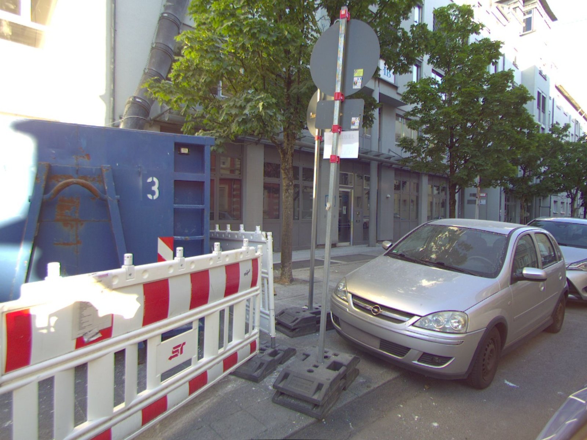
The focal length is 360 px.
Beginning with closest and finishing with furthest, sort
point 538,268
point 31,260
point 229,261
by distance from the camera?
point 31,260
point 538,268
point 229,261

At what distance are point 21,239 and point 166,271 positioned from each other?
16.1 feet

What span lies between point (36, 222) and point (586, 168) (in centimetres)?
3290

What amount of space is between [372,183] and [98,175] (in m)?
12.7

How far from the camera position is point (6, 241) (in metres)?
2.88

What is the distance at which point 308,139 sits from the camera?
527 inches

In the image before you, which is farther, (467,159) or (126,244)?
(467,159)

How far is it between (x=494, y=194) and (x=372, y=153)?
60.1ft

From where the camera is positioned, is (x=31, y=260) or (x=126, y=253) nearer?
(x=31, y=260)

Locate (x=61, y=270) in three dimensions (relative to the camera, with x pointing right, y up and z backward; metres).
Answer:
(-1.97, -0.42, -3.07)

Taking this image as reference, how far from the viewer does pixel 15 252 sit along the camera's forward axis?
289cm

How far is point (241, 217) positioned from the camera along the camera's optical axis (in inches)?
447

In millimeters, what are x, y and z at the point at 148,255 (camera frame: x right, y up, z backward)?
(-1364, -316, -3418)

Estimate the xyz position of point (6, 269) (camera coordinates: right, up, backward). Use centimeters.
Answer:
(-229, -38, -289)

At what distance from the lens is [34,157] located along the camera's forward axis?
295 centimetres

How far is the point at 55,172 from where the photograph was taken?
3.03 m

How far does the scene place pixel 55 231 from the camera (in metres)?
3.05

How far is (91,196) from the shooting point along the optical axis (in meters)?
3.15

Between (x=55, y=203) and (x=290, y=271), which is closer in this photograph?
(x=55, y=203)

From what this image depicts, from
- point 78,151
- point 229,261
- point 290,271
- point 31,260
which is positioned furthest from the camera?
point 229,261

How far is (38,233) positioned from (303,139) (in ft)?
29.7

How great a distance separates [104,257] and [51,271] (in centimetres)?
41

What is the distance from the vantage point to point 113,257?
328 cm
